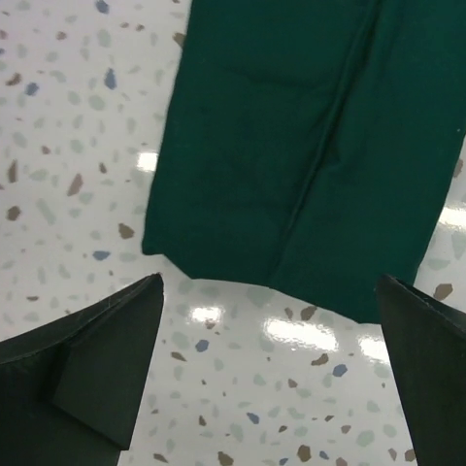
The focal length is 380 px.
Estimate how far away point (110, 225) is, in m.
0.405
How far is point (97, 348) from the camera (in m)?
0.095
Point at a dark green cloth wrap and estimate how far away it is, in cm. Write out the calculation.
Pixel: (319, 112)
Edges: (173, 92), (453, 167)
Span in pixels = sqrt((453 - 173)^2 + (167 - 92)^2) = 290 px
True span: about 24.6 cm
Depth = focal length * true span / span in pixels = 380 * 24.6 / 290 = 32.2 cm
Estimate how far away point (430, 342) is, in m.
0.100
